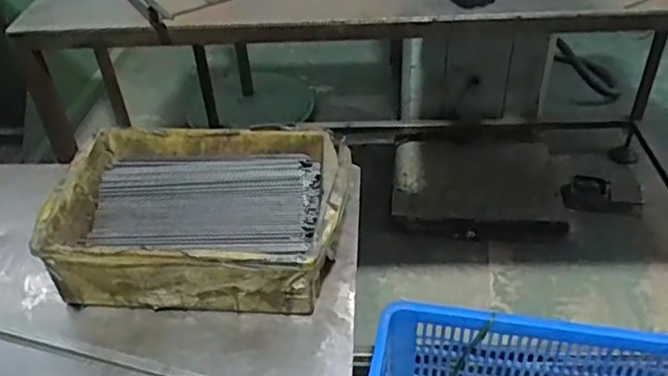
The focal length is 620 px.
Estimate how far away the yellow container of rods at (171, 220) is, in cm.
58.1
